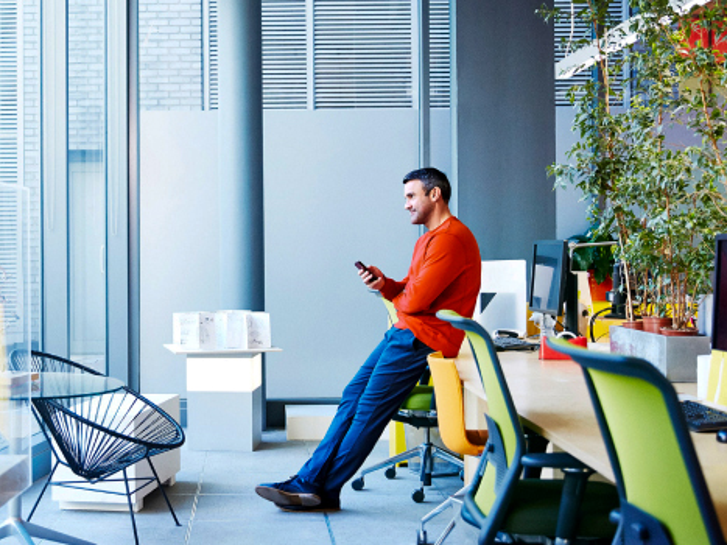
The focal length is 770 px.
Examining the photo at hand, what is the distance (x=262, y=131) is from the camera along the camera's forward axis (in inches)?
235

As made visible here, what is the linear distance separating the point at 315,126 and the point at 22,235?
4126mm

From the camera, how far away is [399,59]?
259 inches

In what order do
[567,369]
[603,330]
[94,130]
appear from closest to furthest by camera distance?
1. [567,369]
2. [603,330]
3. [94,130]

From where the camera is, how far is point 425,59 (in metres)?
6.49

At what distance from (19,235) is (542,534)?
1.80 meters

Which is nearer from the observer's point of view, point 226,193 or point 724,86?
point 724,86

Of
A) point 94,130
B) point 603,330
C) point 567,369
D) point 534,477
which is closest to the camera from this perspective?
point 534,477

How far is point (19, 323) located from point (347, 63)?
4.60 meters

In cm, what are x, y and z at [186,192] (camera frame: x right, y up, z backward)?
(-144, 65, -629)

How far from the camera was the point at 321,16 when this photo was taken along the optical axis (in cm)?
654

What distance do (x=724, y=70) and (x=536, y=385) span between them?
130cm

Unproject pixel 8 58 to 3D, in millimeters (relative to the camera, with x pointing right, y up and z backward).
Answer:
(-1824, 1101, -4005)

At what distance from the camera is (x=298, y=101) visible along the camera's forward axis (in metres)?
6.49

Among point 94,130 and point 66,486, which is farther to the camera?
point 94,130

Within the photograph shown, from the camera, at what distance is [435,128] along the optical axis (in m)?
6.43

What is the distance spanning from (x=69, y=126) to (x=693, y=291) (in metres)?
3.90

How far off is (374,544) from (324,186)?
350 cm

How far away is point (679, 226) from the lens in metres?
2.85

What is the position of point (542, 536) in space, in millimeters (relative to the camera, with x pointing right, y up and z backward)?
(493, -727, -2127)

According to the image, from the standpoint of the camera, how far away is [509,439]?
2210mm

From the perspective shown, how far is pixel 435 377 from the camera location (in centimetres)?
306
